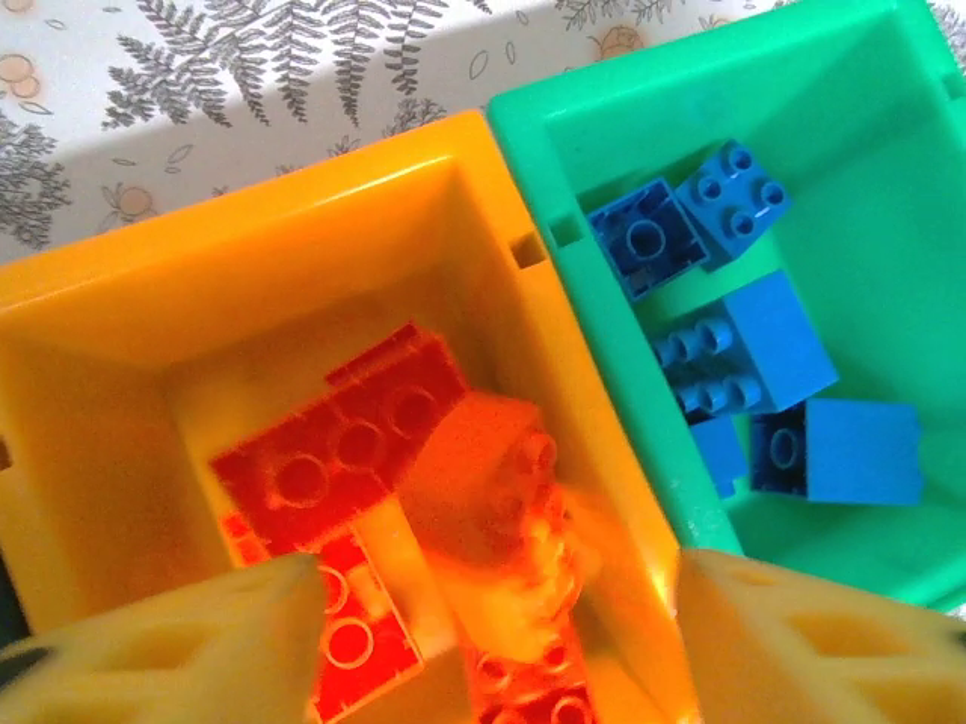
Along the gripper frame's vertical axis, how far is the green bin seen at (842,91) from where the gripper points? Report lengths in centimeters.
Go 7 cm up.

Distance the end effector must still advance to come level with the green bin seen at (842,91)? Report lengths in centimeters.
Something like 12 cm.

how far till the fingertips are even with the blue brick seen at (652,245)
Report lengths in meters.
It's 0.12 m.

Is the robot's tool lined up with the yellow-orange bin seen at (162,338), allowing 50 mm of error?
Nope.

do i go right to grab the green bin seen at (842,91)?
Yep.

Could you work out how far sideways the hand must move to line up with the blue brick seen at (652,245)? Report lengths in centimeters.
My estimate is 5 cm right.

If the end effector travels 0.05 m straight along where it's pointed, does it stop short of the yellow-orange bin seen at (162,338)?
Yep.

